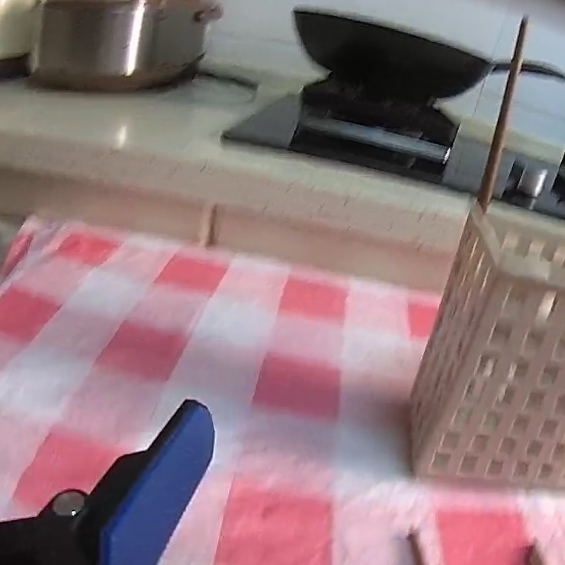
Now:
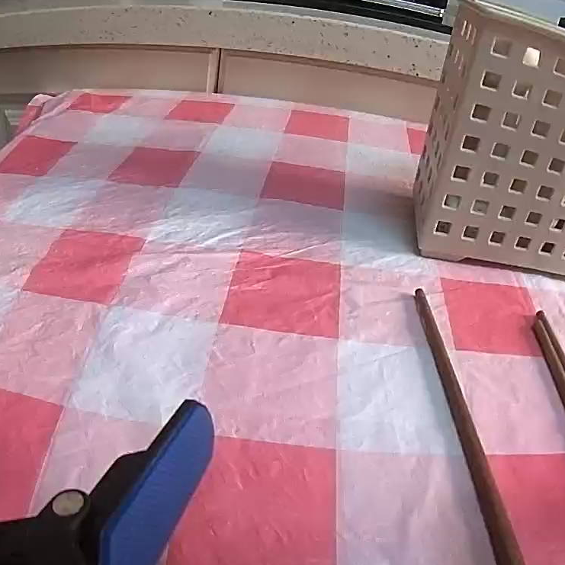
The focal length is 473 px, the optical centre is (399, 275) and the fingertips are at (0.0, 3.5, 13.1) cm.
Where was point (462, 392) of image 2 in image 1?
out of view
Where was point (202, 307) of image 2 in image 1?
[196, 547]
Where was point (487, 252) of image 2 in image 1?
[484, 477]
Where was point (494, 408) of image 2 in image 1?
out of view
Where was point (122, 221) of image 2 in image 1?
[110, 424]
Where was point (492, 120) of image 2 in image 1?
[500, 366]
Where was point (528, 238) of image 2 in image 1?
[527, 463]
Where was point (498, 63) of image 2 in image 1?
[511, 310]
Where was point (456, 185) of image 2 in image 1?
[456, 425]
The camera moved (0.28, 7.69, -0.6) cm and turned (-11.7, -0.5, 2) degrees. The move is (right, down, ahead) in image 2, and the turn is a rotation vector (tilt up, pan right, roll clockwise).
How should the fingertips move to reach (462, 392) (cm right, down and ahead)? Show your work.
Match in image 1: out of view, so can't triangulate
Depth by eye ≈ 20.7 cm
Right of the camera ≈ 2.8 cm
Down from the camera ≈ 5.3 cm
Offset = (right, down, depth) - fingertips = (2.8, 5.3, 20.7) - (0.0, 3.5, 13.1) = (2.8, 1.8, 7.6) cm
Between the fingers? no
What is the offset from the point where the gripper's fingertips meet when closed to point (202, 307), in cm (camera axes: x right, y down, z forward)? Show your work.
Match in image 1: (196, 547)
Lens distortion: too large to triangulate
Depth by eye ≈ 20.8 cm
Right of the camera ≈ -9.2 cm
Down from the camera ≈ 1.5 cm
Offset = (right, down, depth) - fingertips = (-9.2, 1.5, 20.8) - (0.0, 3.5, 13.1) = (-9.2, -2.0, 7.7) cm
Between the fingers? no
